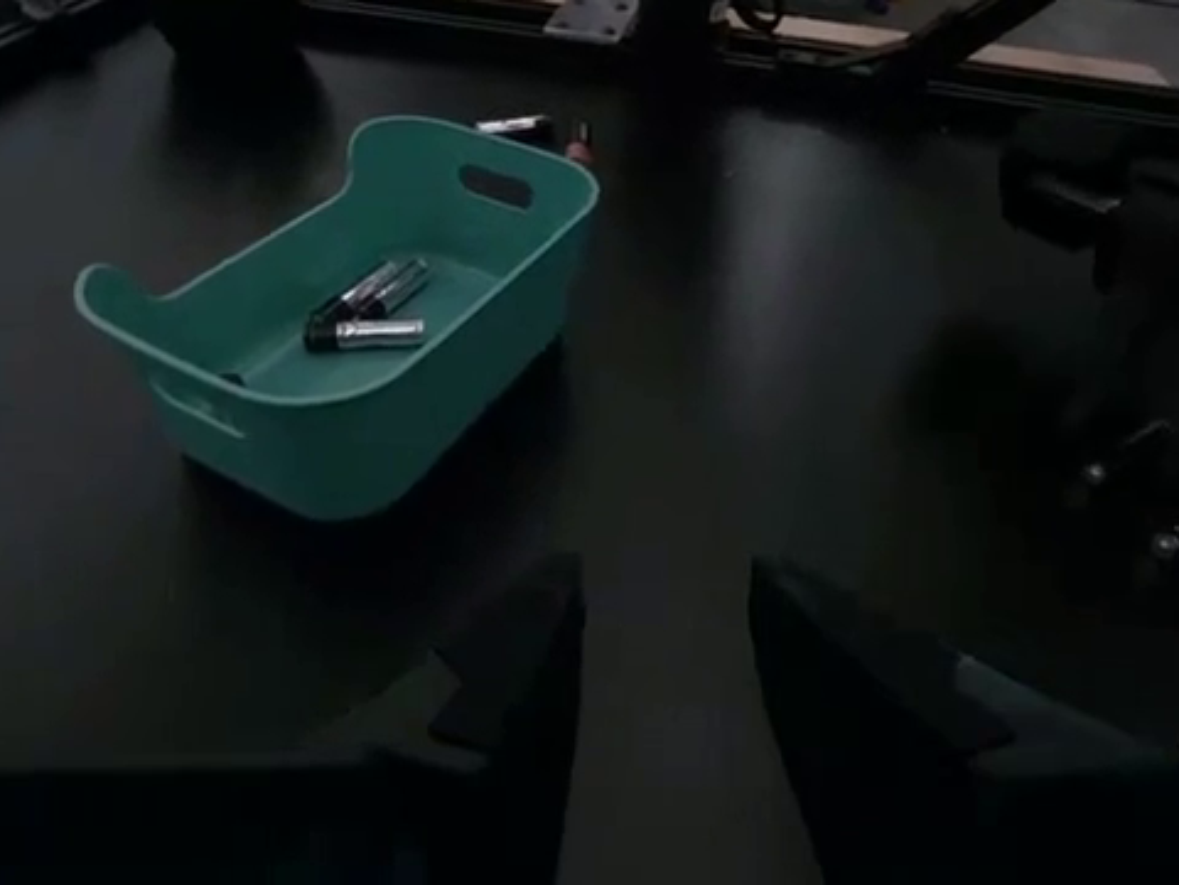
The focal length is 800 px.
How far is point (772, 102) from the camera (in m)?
0.48
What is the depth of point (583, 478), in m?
0.26
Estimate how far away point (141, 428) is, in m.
0.26
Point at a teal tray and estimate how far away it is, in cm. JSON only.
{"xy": [335, 428], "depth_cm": 19.7}
